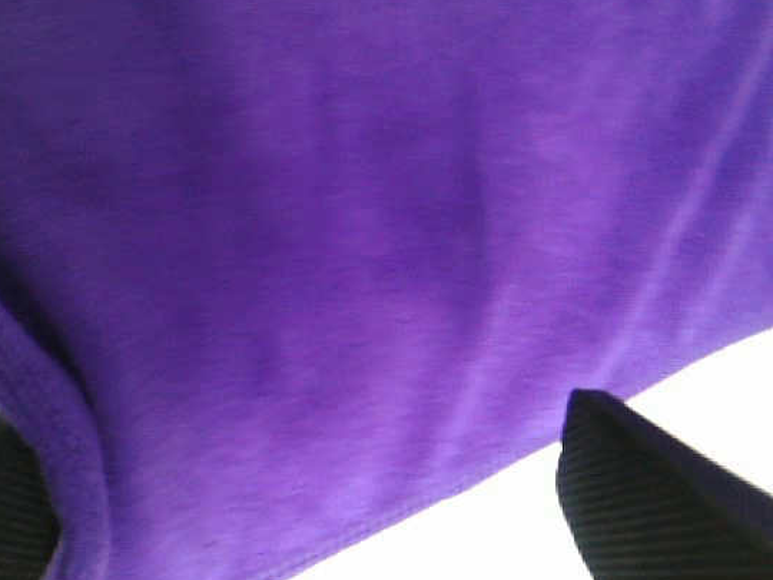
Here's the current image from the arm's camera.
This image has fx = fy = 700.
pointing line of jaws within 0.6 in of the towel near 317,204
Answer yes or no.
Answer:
no
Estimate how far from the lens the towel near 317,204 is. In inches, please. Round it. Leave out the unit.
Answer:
5
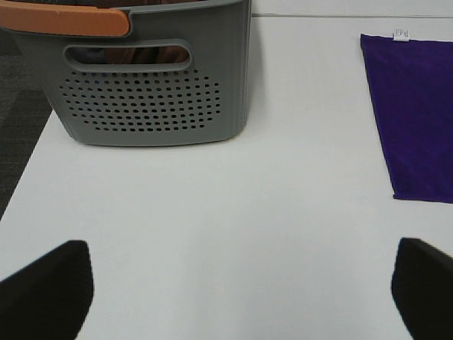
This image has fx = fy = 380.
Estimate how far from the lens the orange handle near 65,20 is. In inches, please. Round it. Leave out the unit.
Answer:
13
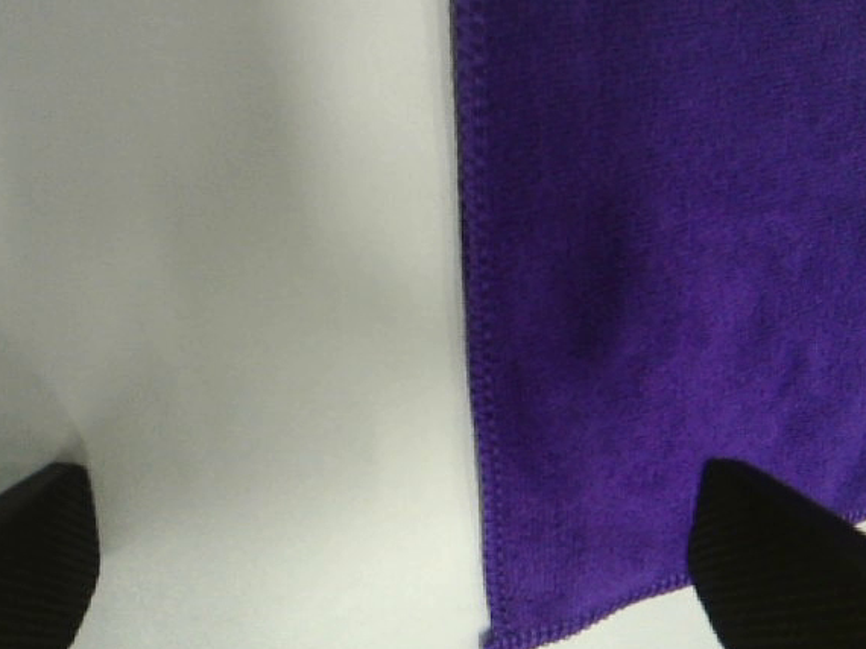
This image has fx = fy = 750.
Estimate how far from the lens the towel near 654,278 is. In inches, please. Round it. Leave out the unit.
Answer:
6
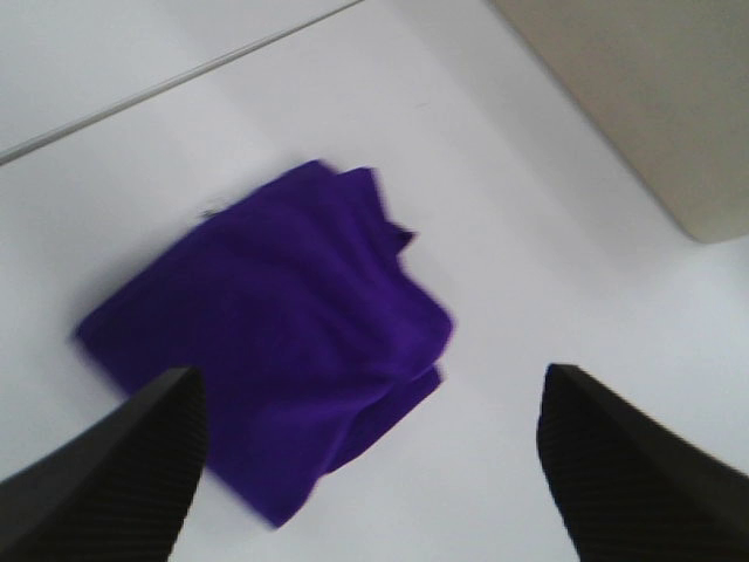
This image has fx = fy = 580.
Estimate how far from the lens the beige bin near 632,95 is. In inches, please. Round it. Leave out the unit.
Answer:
17
